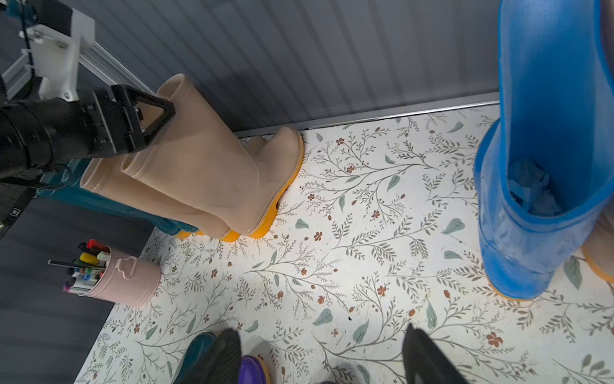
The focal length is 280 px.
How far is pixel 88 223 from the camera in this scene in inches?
27.85

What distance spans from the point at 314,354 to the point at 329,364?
0.03 m

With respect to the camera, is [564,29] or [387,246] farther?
[387,246]

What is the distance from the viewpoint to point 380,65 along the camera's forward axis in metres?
0.50

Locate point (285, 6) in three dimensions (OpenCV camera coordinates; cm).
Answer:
(-3.4, -28.6, 46.0)

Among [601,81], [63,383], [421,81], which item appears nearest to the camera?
[601,81]

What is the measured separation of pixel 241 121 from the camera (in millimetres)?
784

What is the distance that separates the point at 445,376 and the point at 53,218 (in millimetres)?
831

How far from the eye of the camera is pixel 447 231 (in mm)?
387

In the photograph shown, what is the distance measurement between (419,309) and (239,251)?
0.35 m

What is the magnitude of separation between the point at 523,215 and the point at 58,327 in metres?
0.89

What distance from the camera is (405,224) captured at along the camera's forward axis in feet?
1.39

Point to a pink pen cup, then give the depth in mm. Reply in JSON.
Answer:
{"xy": [128, 282], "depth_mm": 598}

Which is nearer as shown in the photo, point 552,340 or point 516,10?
point 516,10

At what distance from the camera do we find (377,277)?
0.41 meters

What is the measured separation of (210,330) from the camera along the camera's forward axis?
1.700 feet

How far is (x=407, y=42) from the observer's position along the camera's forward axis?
0.44 metres

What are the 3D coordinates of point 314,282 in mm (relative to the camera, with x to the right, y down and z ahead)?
(14, 135, 457)
